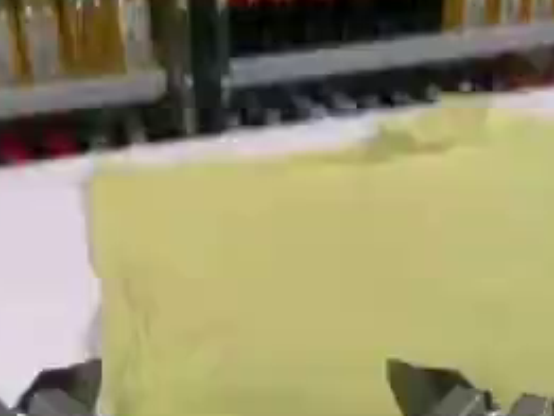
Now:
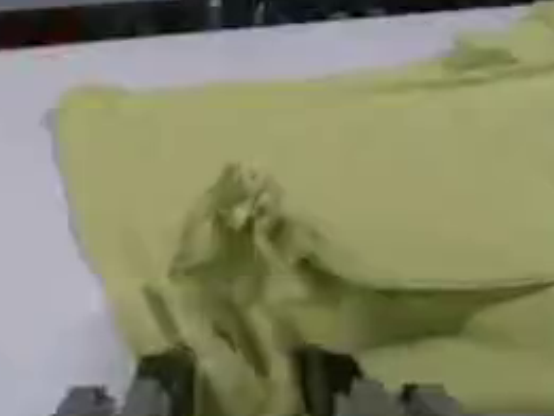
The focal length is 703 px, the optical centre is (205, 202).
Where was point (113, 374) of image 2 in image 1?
[101, 403]
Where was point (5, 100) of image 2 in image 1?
[17, 210]
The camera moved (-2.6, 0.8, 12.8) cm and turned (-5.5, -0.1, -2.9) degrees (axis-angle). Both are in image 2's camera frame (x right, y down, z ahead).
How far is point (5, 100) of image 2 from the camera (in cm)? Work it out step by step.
Match in image 1: (17, 210)
Lens distortion: small
Without the rotation = (17, 210) rotated by (5.5, 0.1, 2.9) degrees = (19, 133)
Shift in y = 133 − 100 = 33 px
Pixels from centre = 133 − 202 = -69 px
Depth = (focal length × move down − pixels from centre × move ahead) ÷ shift = (703 × 0.8 − (-69) × 12.8) ÷ 33 = (562.4 − (-883.2)) ÷ 33 = 1445.6 ÷ 33 = 43.8 cm
